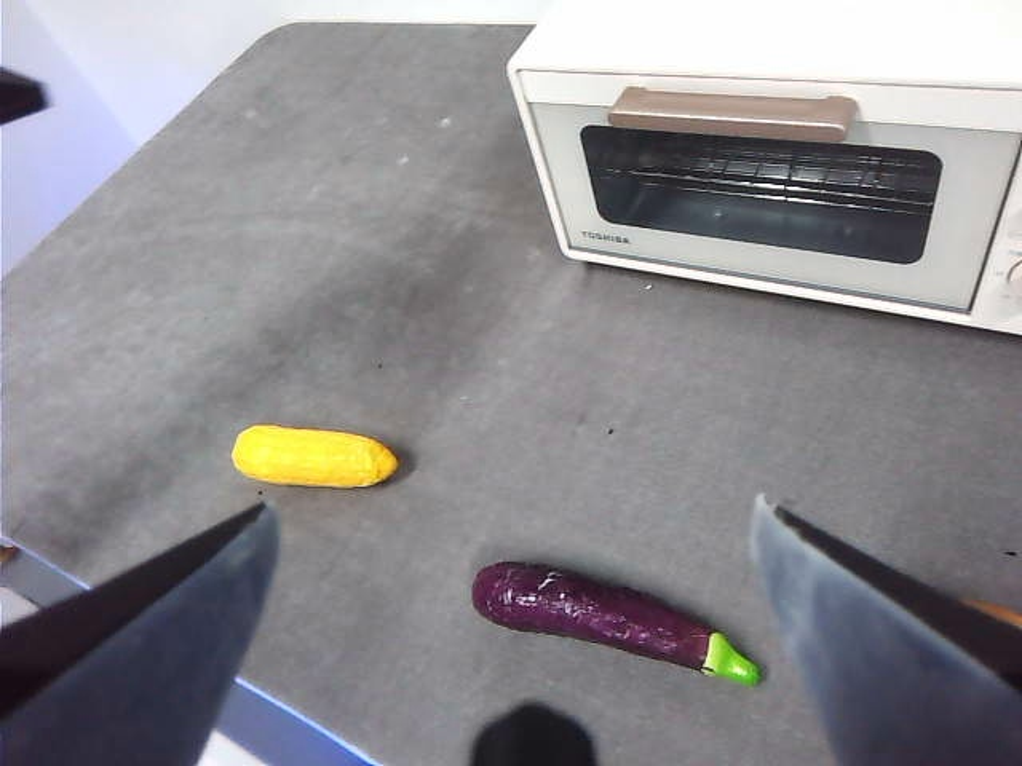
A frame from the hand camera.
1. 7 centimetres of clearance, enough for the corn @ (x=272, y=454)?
yes
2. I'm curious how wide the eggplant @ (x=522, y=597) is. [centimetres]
3.2 centimetres
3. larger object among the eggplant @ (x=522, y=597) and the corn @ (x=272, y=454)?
the eggplant
